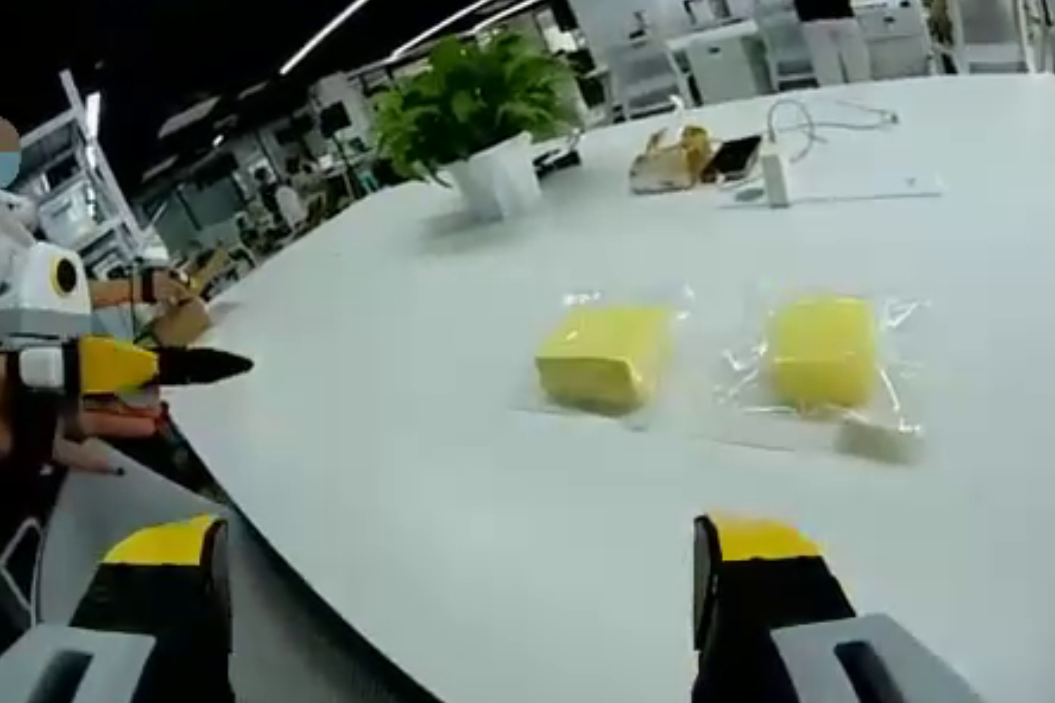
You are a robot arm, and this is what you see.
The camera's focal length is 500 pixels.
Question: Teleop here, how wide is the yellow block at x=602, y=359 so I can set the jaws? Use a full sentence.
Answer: To grasp the yellow block at x=602, y=359, the gripper must open about 98 mm.

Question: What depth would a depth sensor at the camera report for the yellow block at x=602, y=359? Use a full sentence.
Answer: The image puts the yellow block at x=602, y=359 at a depth of 340 mm.

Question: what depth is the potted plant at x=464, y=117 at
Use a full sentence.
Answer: The distance from the camera to the potted plant at x=464, y=117 is 722 mm.

